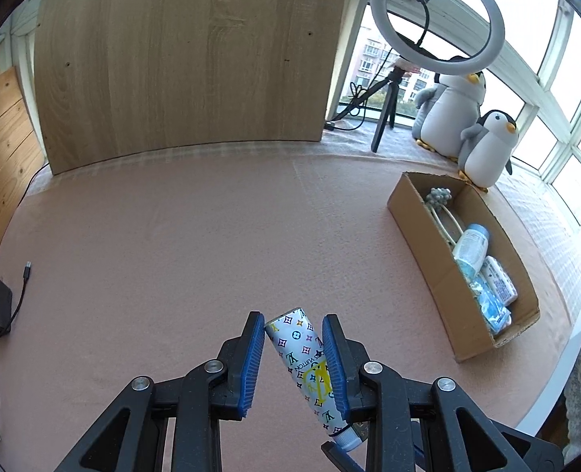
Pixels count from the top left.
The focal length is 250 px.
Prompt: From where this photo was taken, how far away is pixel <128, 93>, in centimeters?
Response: 29.0 centimeters.

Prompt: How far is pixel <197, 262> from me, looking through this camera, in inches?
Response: 9.9 inches.

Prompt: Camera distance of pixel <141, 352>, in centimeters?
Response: 18.2 centimeters.

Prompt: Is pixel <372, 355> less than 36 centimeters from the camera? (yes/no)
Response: Yes.

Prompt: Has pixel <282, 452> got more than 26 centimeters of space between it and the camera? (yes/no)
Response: No.

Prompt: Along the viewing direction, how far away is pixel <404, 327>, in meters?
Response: 0.238 meters.

